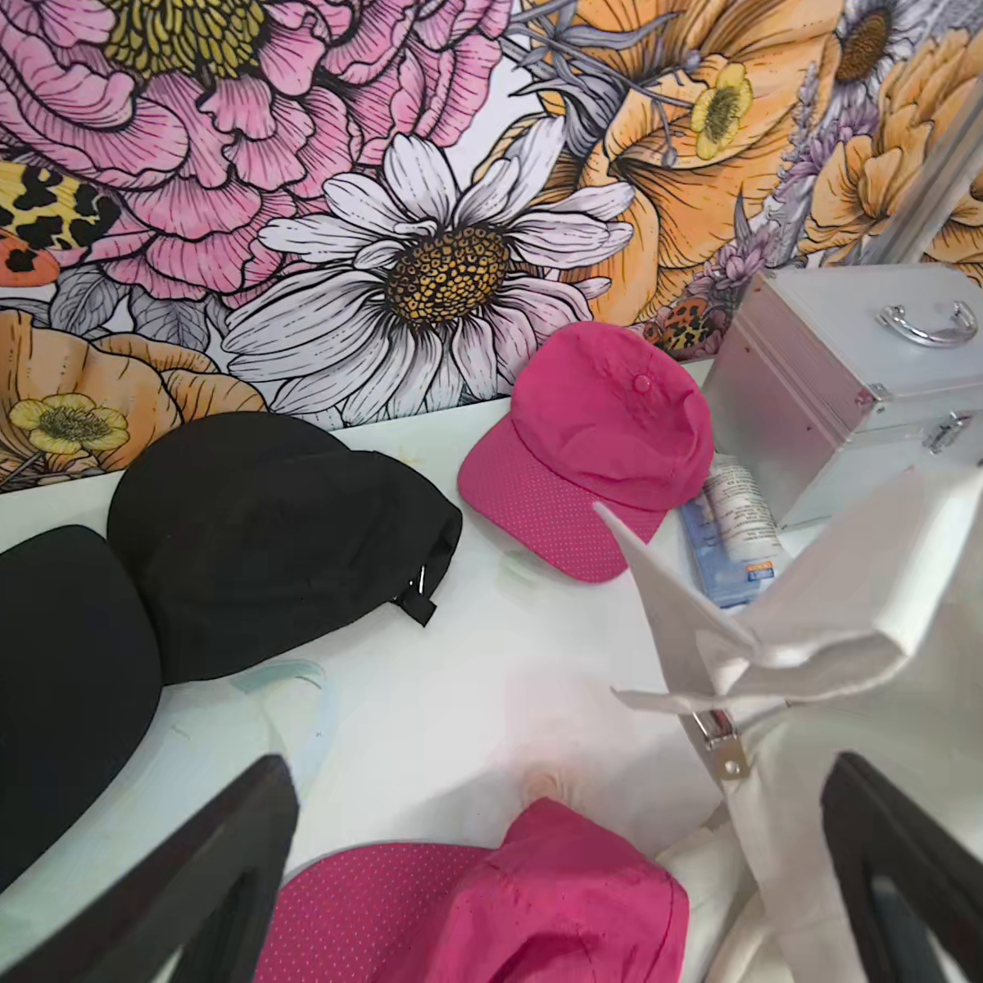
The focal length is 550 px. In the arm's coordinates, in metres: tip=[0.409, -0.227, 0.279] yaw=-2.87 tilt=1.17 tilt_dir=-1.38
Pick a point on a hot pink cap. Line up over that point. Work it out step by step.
Hot pink cap: at (478, 910)
Where the gripper would land: (477, 901)
Gap right in the picture ≈ 0.000 m
Gap up in the picture ≈ -0.003 m
Picture right, in the arm's axes = (cos(yaw), sin(yaw)) = (cos(-2.87), sin(-2.87)) = (-0.963, -0.268)
Picture up, in the arm's axes = (-sin(yaw), cos(yaw)) = (0.268, -0.963)
Move = gap right * picture right + gap up * picture up = 0.000 * (-0.963, -0.268) + (-0.003) * (0.268, -0.963) = (-0.001, 0.003) m
Target = tip + move = (0.409, -0.227) + (-0.001, 0.003) = (0.408, -0.224) m
Distance to move = sqrt((-0.001)^2 + 0.003^2) = 0.003 m
Lined up before the move (within 0.02 m)? 0.003 < 0.02, so yes
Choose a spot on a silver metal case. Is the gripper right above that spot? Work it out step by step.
Silver metal case: at (884, 373)
Where the gripper would land: (477, 901)
Gap right in the picture ≈ 0.267 m
Gap up in the picture ≈ 0.295 m
Picture right, in the arm's axes = (cos(yaw), sin(yaw)) = (cos(-2.87), sin(-2.87)) = (-0.963, -0.268)
Picture up, in the arm's axes = (-sin(yaw), cos(yaw)) = (0.268, -0.963)
Move = gap right * picture right + gap up * picture up = 0.267 * (-0.963, -0.268) + 0.295 * (0.268, -0.963) = (-0.178, -0.356) m
Target = tip + move = (0.409, -0.227) + (-0.178, -0.356) = (0.231, -0.583) m
Distance to move = sqrt((-0.178)^2 + (-0.356)^2) = 0.398 m
Lined up (within 0.02 m)? 0.398 >= 0.02, so no
